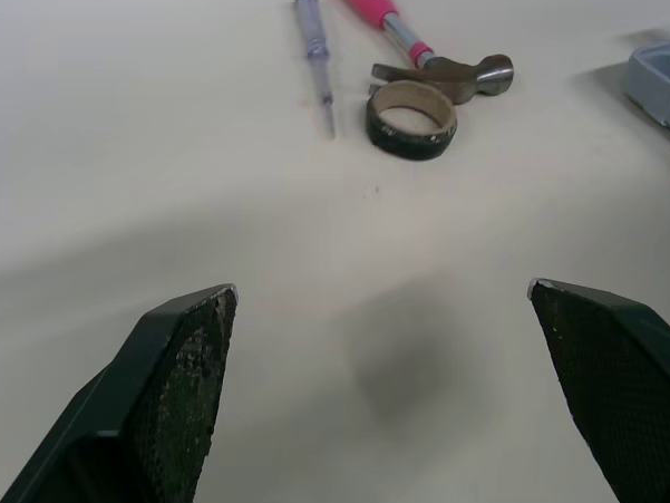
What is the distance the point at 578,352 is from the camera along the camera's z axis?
0.08m

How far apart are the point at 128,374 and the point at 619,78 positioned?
306mm

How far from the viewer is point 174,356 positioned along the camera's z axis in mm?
69

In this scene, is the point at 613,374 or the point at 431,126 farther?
the point at 431,126

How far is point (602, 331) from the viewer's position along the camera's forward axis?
0.07 metres

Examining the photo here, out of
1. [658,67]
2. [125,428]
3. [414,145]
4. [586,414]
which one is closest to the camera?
[125,428]

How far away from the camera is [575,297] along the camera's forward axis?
3.31 inches

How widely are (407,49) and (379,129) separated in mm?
73

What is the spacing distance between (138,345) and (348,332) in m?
0.09

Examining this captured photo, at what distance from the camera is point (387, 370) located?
5.40 inches

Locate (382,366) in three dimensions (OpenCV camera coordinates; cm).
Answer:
(1.5, 3.6, 13.8)

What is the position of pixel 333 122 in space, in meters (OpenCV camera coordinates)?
(0.000, -0.061, 0.209)

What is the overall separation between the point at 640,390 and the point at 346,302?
0.10 metres

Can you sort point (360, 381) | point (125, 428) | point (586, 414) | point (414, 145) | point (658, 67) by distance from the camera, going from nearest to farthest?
point (125, 428), point (586, 414), point (360, 381), point (414, 145), point (658, 67)

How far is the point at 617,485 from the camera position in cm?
7.2

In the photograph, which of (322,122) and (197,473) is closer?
(197,473)

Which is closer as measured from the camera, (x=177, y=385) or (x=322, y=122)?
(x=177, y=385)

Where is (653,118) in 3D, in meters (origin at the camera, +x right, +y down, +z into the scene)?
(0.174, -0.073, 0.234)

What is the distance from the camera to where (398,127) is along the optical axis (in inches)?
7.66

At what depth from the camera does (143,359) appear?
0.07 meters

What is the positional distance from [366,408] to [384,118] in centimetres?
12.5

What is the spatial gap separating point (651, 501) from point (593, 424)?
0.02 meters

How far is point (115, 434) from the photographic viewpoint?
0.06m
